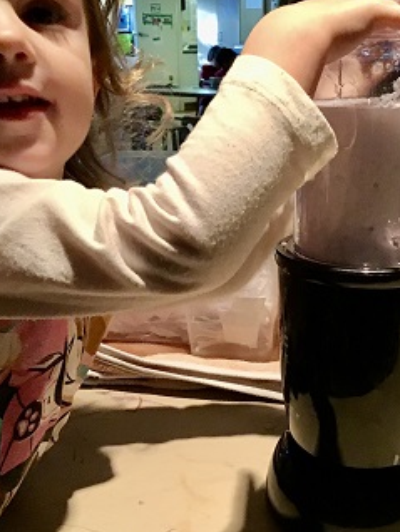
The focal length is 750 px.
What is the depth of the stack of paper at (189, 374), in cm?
69.2
